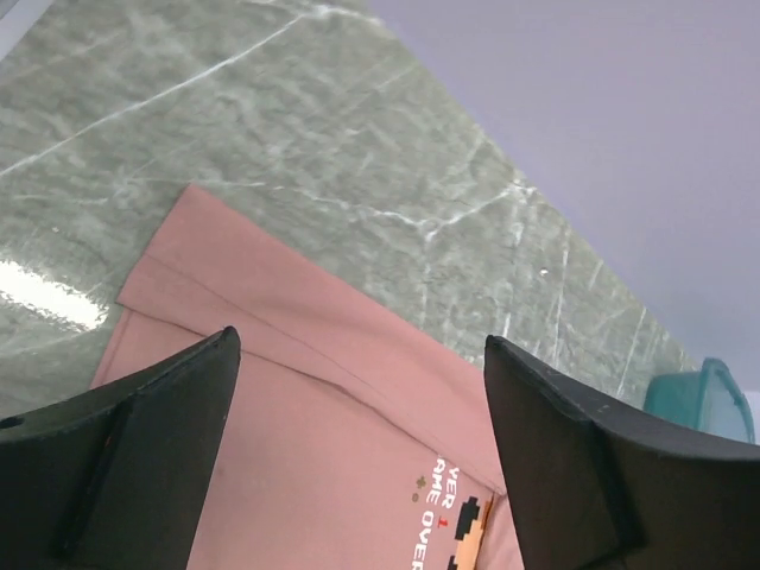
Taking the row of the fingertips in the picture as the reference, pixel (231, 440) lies below it.
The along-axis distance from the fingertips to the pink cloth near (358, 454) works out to 2 inches.
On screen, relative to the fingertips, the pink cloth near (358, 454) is lower.
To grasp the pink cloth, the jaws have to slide left.
